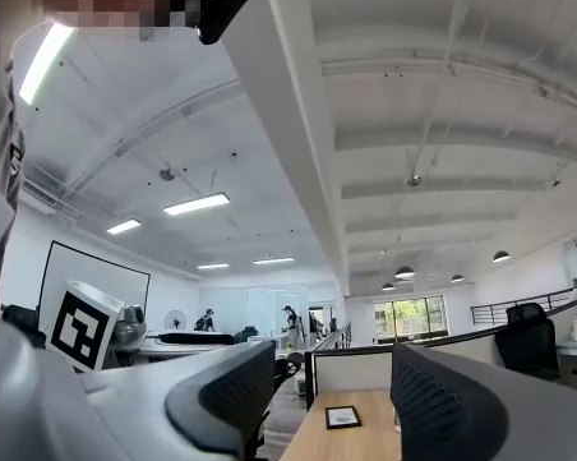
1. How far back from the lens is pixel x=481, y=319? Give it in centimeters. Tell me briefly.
Pixel x=481, y=319 is at a depth of 367.5 cm.
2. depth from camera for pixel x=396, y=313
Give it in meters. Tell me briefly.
The range from the camera to pixel x=396, y=313 is 5.016 m.
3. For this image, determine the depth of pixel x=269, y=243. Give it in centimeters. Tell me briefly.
From the viewpoint of this photo, pixel x=269, y=243 is 593.2 cm away.
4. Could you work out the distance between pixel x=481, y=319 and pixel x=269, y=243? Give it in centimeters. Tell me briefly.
The direct distance between pixel x=481, y=319 and pixel x=269, y=243 works out to 722.4 cm.
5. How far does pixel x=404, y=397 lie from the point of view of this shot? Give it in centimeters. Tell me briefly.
From where the picture was taken, pixel x=404, y=397 is about 5.7 cm away.
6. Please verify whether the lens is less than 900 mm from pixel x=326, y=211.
No
